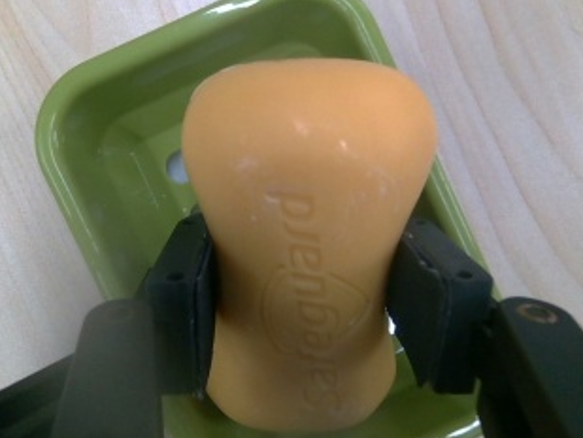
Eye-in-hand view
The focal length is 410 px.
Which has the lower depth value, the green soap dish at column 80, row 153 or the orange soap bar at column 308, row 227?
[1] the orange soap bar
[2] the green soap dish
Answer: [1] the orange soap bar
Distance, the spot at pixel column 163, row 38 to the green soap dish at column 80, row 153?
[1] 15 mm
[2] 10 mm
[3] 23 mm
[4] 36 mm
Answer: [4] 36 mm
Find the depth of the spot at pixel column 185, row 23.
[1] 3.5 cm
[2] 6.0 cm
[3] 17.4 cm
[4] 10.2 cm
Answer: [4] 10.2 cm
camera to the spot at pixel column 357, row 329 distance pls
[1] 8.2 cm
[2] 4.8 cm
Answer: [1] 8.2 cm
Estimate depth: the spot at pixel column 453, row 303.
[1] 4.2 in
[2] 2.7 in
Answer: [2] 2.7 in
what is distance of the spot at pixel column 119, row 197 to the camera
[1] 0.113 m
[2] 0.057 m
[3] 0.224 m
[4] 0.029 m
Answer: [1] 0.113 m
